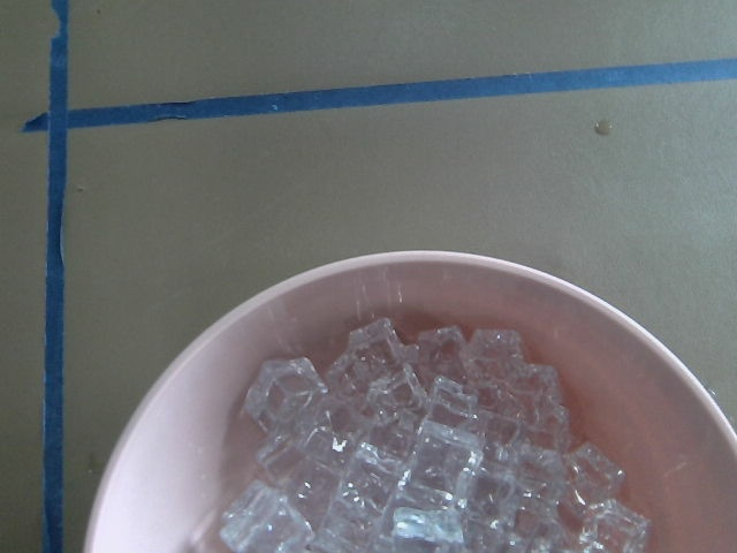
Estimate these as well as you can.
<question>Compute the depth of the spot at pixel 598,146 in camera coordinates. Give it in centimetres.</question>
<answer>26.0 centimeters</answer>
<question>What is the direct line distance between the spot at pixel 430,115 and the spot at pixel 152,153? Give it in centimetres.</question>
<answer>14.2 centimeters</answer>
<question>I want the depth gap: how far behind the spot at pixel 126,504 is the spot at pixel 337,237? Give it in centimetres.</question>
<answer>9.5 centimeters</answer>
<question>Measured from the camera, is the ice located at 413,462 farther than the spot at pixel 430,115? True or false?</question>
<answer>False</answer>
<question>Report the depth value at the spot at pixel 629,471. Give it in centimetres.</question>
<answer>20.4 centimeters</answer>
